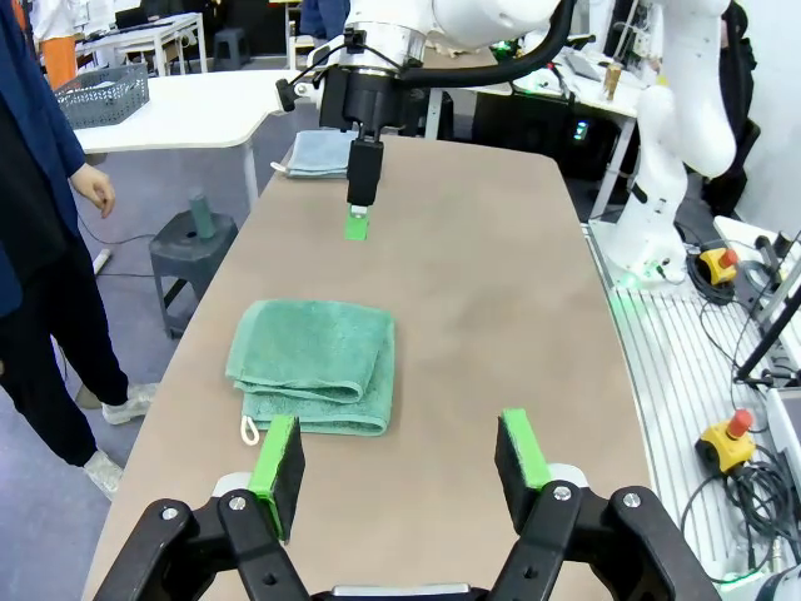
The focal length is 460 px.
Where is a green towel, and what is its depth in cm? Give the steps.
Position in the image: (316, 382)
Opposite edges: (228, 361), (395, 371)
Size in pixels = sqrt((395 - 228)^2 + (371 - 361)^2) = 167 px
Real size ≈ 19.6 cm
Distance = focal length * real size / size in pixels = 460 * 19.6 / 167 = 54.0 cm
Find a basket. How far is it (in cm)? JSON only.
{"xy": [104, 94], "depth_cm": 100.8}
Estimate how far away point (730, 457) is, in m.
0.556
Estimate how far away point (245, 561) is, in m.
0.080
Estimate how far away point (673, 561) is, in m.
0.071
